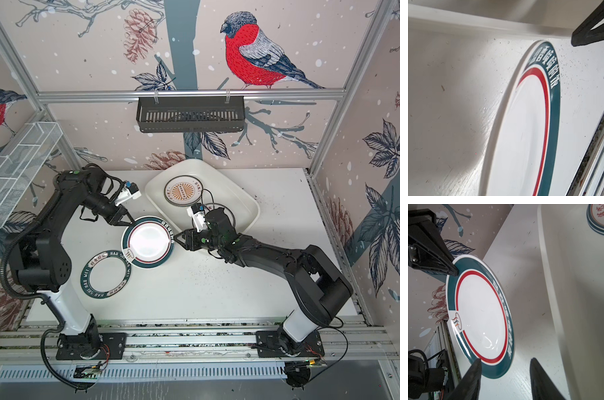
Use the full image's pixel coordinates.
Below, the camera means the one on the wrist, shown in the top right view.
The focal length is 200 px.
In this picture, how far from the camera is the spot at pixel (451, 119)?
9.9 in
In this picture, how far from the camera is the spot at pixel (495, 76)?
11.6 in
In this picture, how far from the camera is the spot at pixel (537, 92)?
7.2 in
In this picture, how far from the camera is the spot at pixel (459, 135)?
10.1 in
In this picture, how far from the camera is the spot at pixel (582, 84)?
16.2 in
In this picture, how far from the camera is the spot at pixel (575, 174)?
15.5 in
